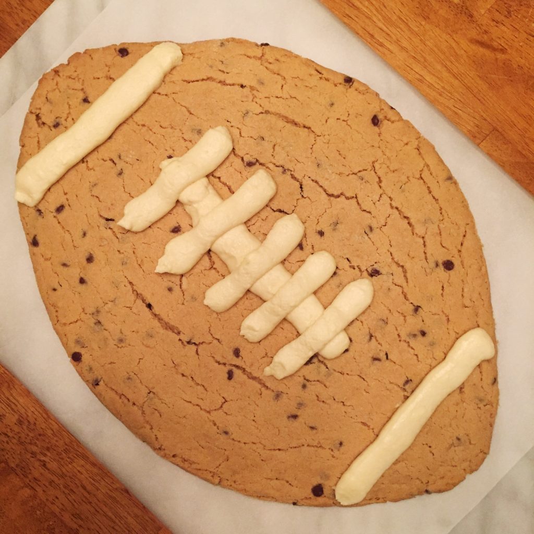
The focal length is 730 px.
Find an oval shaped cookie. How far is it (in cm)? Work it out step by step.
Location: (204, 347)
Endpoints: (50, 71), (470, 471)
Apparent size = √((470 - 50)² + (471 - 71)²) = 580 px
True size ≈ 33.9 cm
Distance = focal length × true size / apparent size = 730 × 33.9 / 580 = 42.7 cm
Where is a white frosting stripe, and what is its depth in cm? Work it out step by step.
Location: (414, 416)
Endpoints: (340, 502), (486, 332)
Apparent size = √((486 - 340)² + (502 - 332)²) = 224 px
True size ≈ 12.9 cm
Distance = focal length × true size / apparent size = 730 × 12.9 / 224 = 42.0 cm
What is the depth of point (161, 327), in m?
0.423
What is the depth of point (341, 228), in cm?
42.1
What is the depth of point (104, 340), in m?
0.427
